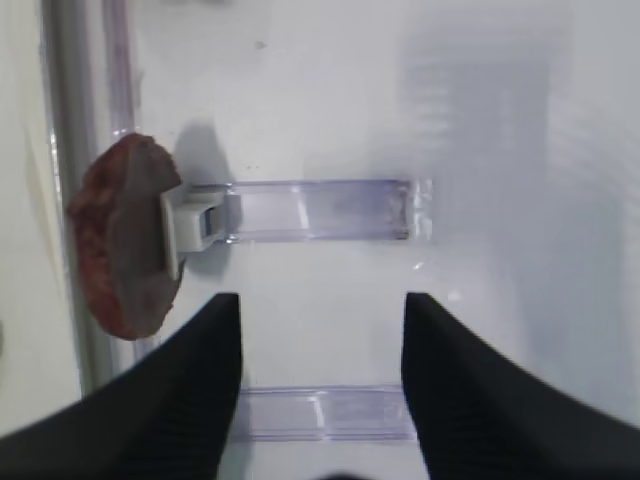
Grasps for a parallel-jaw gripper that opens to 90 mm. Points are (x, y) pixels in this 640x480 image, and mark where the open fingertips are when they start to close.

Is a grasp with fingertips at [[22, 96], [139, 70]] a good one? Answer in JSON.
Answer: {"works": false, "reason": "misses"}

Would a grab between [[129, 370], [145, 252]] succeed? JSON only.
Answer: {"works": false, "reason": "finger_hits_object"}

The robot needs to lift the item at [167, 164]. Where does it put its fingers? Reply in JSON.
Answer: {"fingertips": [[65, 271], [195, 254]]}

